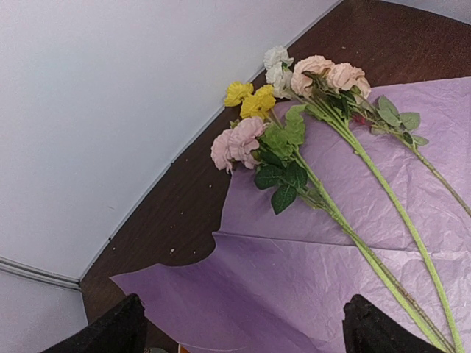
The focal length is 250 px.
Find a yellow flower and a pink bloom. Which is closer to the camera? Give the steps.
Yellow flower: at (238, 91), depth: about 47.7 cm
Pink bloom: at (219, 148), depth: about 39.5 cm
Depths: 39.5 < 47.7
Closer to the camera: pink bloom
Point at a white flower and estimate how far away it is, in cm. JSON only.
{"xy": [275, 55], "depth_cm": 45.4}
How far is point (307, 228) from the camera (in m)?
0.321
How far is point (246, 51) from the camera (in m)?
0.504
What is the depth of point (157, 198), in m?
0.522
